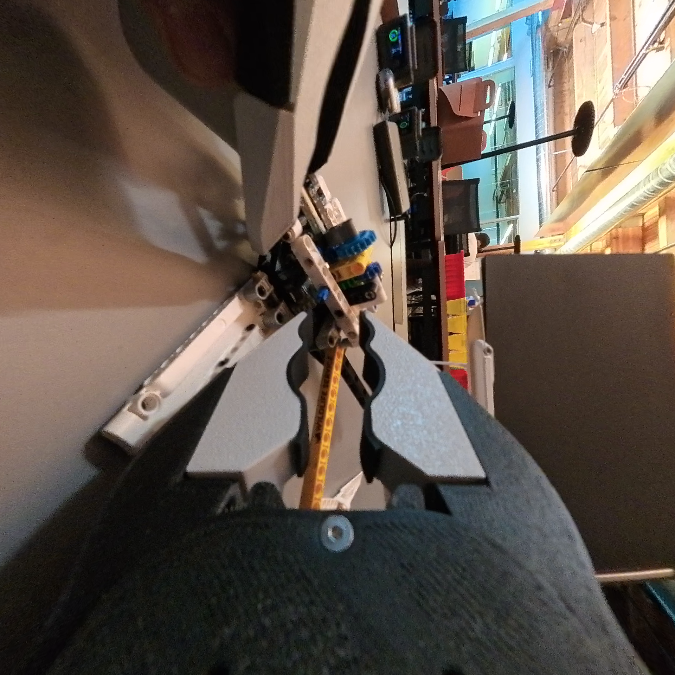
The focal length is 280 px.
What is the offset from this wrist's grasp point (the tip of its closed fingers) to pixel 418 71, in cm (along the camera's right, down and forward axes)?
(14.0, -44.5, 33.6)

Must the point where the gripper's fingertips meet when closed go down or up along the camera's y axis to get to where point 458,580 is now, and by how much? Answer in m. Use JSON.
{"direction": "down", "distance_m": 0.053}

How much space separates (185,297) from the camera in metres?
0.11

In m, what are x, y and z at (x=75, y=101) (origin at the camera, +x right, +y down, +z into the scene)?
(-0.075, -0.067, 0.081)

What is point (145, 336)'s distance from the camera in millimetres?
97

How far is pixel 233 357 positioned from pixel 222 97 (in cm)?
9.0

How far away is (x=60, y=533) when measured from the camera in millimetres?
75

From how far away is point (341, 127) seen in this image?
28.7 centimetres

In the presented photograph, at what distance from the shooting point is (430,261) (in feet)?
5.94

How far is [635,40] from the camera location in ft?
12.98

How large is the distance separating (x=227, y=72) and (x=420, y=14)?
256.2 cm

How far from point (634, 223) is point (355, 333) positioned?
246.02 inches

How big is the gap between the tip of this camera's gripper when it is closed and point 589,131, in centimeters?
344.3

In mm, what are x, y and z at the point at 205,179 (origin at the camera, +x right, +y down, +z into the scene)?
(-58, -69, 123)

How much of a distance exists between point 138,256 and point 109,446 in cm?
6.1

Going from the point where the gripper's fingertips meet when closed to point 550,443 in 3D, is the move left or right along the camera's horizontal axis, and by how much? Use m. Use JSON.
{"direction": "right", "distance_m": 0.294}

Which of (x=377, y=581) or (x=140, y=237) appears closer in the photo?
(x=377, y=581)

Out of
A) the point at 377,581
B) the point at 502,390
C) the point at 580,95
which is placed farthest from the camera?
the point at 580,95

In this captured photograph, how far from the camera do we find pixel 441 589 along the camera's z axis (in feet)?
0.14

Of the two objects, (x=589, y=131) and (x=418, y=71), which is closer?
(x=418, y=71)

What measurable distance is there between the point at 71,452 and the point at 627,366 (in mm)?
580

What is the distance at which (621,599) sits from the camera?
4039 mm

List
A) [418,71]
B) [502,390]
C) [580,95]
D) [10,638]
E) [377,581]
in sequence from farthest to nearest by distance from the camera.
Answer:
1. [580,95]
2. [418,71]
3. [502,390]
4. [10,638]
5. [377,581]

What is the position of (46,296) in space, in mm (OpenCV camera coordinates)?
(-76, -11, 74)

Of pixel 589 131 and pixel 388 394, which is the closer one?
pixel 388 394

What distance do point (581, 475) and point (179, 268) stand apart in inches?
21.03

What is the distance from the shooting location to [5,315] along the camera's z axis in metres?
0.07
